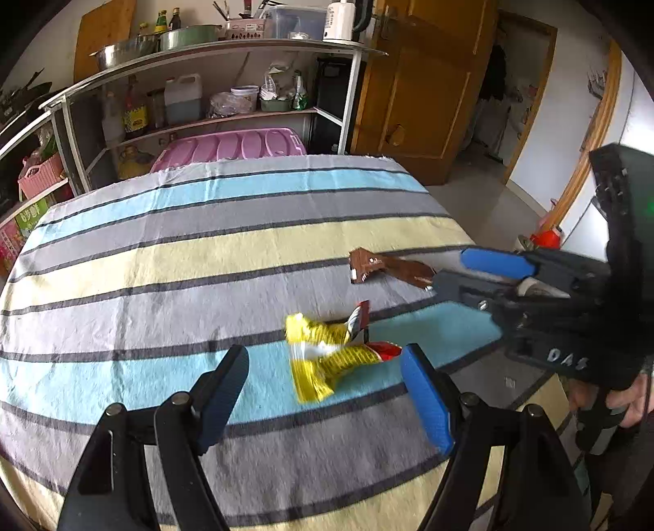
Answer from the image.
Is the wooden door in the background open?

Yes, the wooden door is open.

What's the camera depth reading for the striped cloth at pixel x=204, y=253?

about 18.3cm

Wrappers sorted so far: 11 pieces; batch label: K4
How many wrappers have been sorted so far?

11 pieces

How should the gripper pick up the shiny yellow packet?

gently, by its middle

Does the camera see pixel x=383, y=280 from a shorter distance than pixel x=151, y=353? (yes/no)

no

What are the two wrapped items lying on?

on the striped tablecloth

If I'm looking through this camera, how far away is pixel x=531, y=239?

about 91.4cm

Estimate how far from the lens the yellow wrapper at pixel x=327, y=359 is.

about 12.1cm

